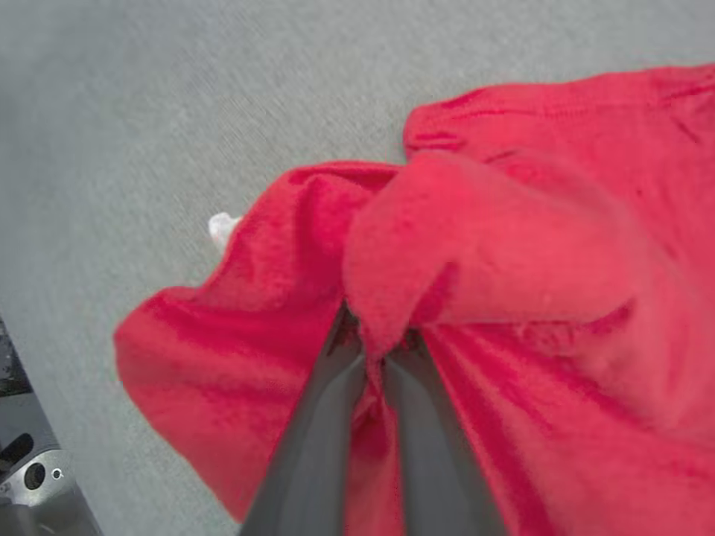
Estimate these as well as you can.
What's nearer the camera in this picture, the spot at (567,517) or the spot at (177,158)?
spot at (567,517)
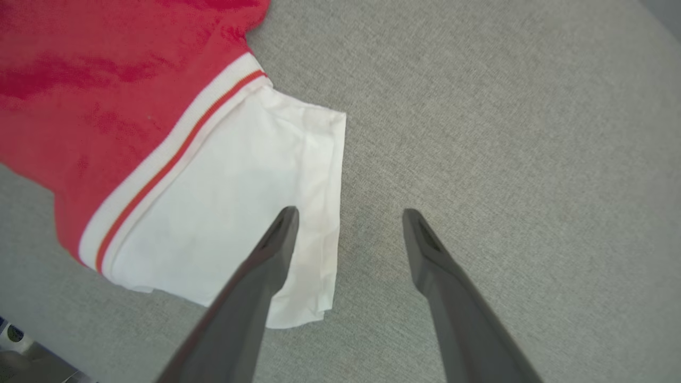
What's nearer the camera in this picture, the white sleeve near (224,212) or the spot at (541,319)?
white sleeve near (224,212)
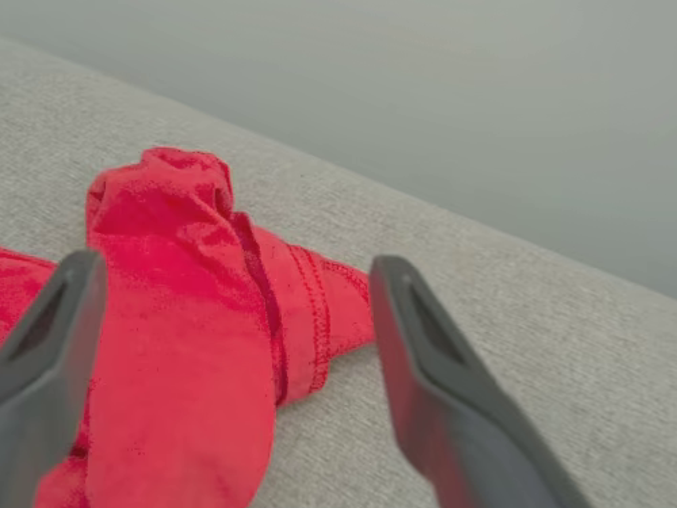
What's nearer the camera in this picture, the spot at (550,264) or the spot at (622,118)?
spot at (550,264)
